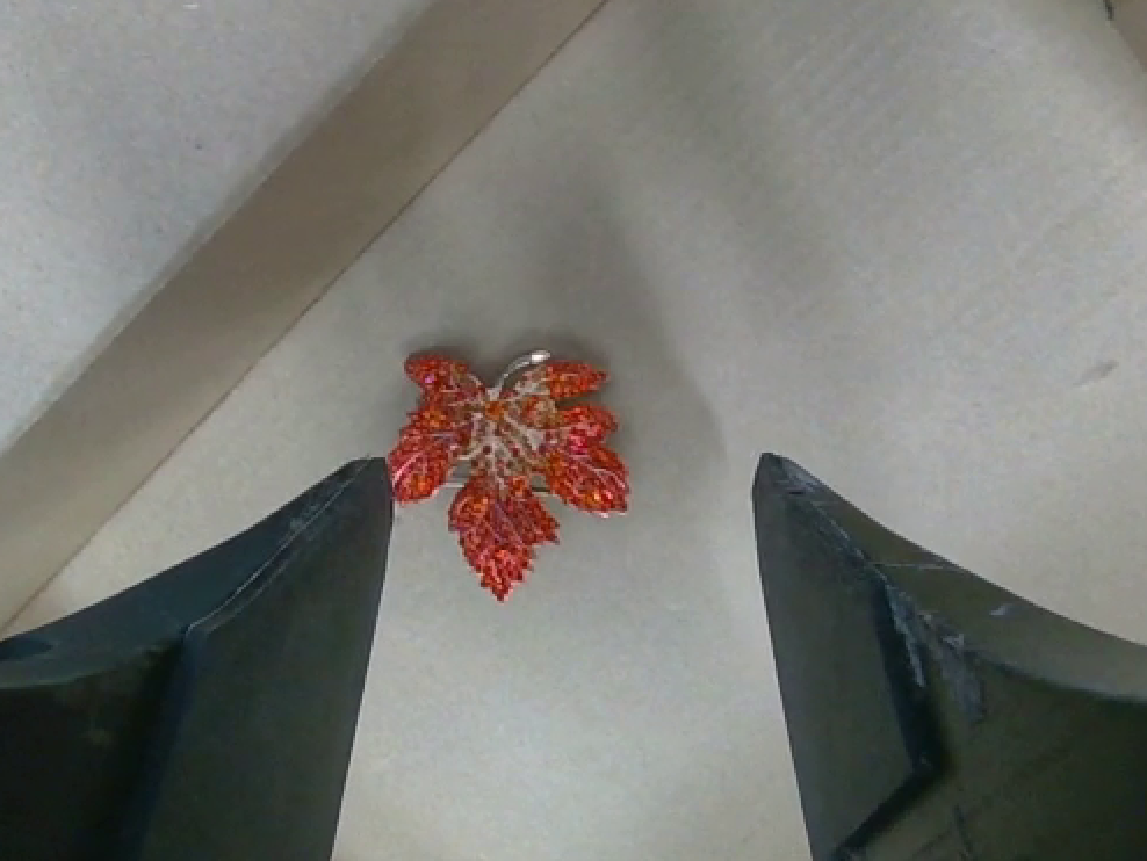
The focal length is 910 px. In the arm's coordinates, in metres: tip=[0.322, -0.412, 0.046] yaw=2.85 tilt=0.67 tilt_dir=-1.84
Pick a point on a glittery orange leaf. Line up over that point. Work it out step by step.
Glittery orange leaf: at (511, 432)
Where the gripper would land: (571, 449)
Offset right in the image ≈ -0.011 m
Offset up in the image ≈ 0.003 m
Image right, in the arm's axes = (cos(yaw), sin(yaw)) = (cos(2.85), sin(2.85)) = (-0.958, 0.287)
Image up, in the arm's axes = (-sin(yaw), cos(yaw)) = (-0.287, -0.958)
Move = offset right * image right + offset up * image up = -0.011 * (-0.958, 0.287) + 0.003 * (-0.287, -0.958) = (0.010, -0.006) m
Goal = tip + move = (0.322, -0.412) + (0.010, -0.006) = (0.332, -0.418) m
Distance to move = sqrt(0.010^2 + (-0.006)^2) = 0.012 m
Already lined up (within 0.02 m)? 0.012 < 0.02, so yes
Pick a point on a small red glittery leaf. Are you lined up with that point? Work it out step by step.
Small red glittery leaf: at (500, 521)
Where the gripper would land: (571, 449)
Offset right in the image ≈ -0.014 m
Offset up in the image ≈ -0.014 m
Image right, in the arm's axes = (cos(yaw), sin(yaw)) = (cos(2.85), sin(2.85)) = (-0.958, 0.287)
Image up, in the arm's axes = (-sin(yaw), cos(yaw)) = (-0.287, -0.958)
Move = offset right * image right + offset up * image up = -0.014 * (-0.958, 0.287) + (-0.014) * (-0.287, -0.958) = (0.017, 0.009) m
Goal = tip + move = (0.322, -0.412) + (0.017, 0.009) = (0.339, -0.403) m
Distance to move = sqrt(0.017^2 + 0.009^2) = 0.019 m
Lined up (within 0.02 m)? 0.019 < 0.02, so yes
